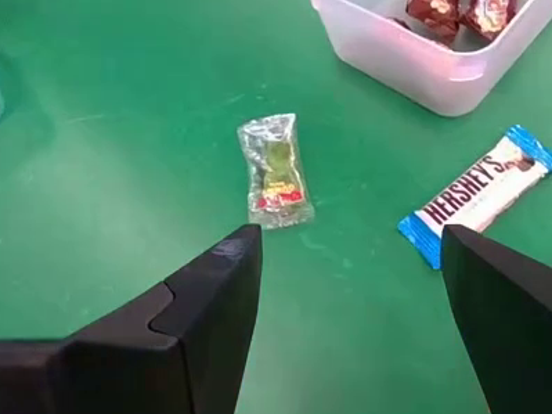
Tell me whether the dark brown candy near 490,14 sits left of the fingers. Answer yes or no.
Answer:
no
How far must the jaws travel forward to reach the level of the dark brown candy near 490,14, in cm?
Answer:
20.4 cm
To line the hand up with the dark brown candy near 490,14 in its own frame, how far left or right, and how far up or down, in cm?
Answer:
9.6 cm right, 4.9 cm up
